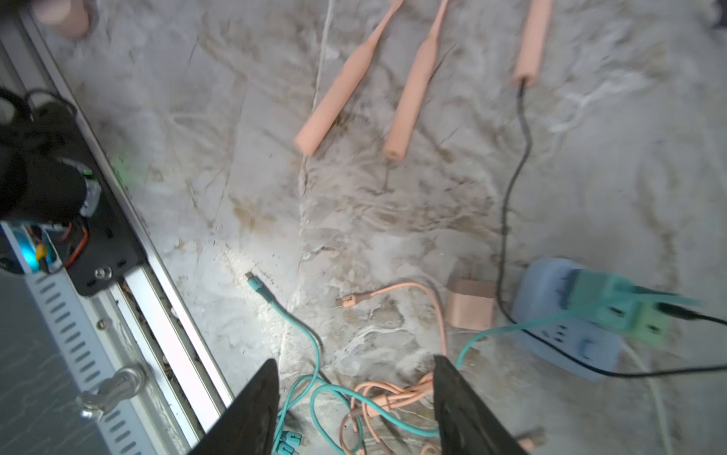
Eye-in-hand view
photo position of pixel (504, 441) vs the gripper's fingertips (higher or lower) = lower
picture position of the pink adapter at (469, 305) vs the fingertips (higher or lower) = higher
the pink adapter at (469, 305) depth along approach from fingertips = 0.134 m
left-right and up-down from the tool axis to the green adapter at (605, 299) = right: 0.206 m / down: 0.059 m
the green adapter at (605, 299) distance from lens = 0.214 m
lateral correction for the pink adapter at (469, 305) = right
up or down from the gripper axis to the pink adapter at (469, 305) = down
